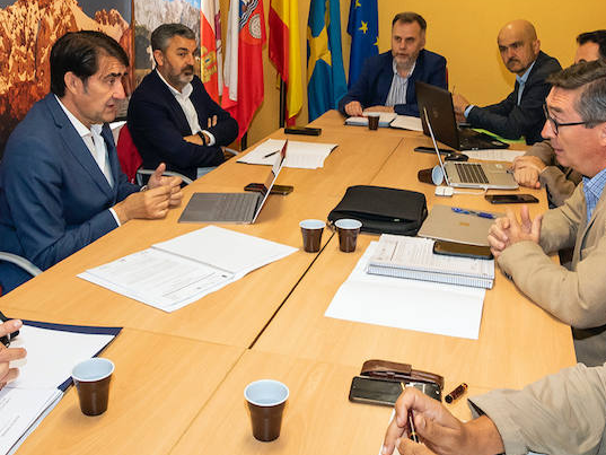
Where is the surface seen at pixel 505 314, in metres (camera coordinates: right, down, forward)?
(0.51, 0.21, 1.78)

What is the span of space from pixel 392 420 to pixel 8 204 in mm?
1736

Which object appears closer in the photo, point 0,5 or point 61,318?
point 61,318

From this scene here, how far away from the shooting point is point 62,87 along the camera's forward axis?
2.57 metres

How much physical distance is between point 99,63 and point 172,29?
1.19 m

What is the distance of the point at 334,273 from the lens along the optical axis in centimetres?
198

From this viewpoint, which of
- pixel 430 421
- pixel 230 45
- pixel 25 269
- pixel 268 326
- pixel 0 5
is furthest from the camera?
pixel 230 45

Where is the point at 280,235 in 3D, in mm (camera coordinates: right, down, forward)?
(-77, 14, 2287)

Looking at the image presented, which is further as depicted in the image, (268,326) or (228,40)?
(228,40)

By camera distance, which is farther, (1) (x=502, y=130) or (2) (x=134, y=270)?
(1) (x=502, y=130)

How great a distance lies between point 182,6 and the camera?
4760 millimetres

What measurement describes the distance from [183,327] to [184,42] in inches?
90.2

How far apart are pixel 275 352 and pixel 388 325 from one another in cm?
30

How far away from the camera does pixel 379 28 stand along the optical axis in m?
6.01

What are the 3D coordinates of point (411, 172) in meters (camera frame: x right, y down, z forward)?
(0.50, -0.27, 3.14)

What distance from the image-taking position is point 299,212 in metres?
2.52

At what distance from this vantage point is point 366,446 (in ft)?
4.11

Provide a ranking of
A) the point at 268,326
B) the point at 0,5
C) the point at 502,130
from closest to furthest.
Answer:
the point at 268,326 → the point at 0,5 → the point at 502,130

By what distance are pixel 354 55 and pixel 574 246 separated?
13.0 ft

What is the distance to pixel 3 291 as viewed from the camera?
8.25ft

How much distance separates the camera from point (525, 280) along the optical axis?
6.07ft

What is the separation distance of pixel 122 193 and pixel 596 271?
198cm

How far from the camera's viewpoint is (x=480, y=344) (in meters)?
1.62
